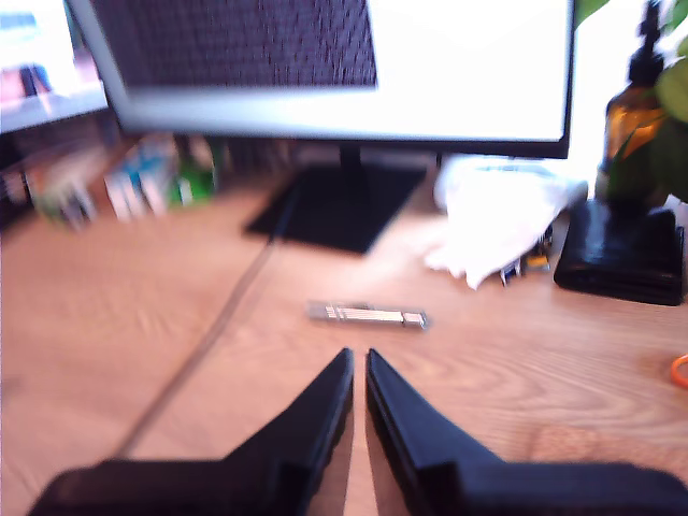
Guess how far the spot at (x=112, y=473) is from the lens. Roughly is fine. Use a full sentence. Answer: The range from the camera to the spot at (x=112, y=473) is 2 in.
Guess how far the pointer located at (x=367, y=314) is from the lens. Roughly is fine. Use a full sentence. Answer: The range from the camera to the pointer located at (x=367, y=314) is 18 in.
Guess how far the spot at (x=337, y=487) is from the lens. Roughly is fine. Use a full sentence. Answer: The range from the camera to the spot at (x=337, y=487) is 4 in.
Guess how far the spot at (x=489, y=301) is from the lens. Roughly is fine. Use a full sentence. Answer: The range from the camera to the spot at (x=489, y=301) is 17 in.
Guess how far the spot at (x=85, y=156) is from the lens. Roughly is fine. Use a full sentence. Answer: The range from the camera to the spot at (x=85, y=156) is 31 in.
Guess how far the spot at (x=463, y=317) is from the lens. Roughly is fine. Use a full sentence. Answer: The range from the camera to the spot at (x=463, y=317) is 17 in.
